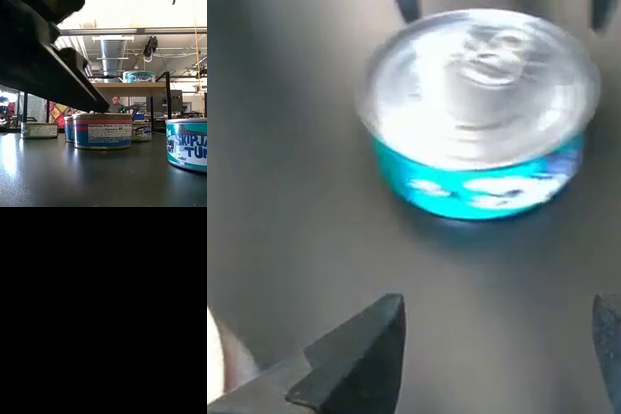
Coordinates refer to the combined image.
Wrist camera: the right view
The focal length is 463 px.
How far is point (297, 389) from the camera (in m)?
0.062
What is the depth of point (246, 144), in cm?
20.0
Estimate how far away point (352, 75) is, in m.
0.221
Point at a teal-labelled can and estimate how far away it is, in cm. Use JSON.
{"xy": [483, 113], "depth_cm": 15.4}
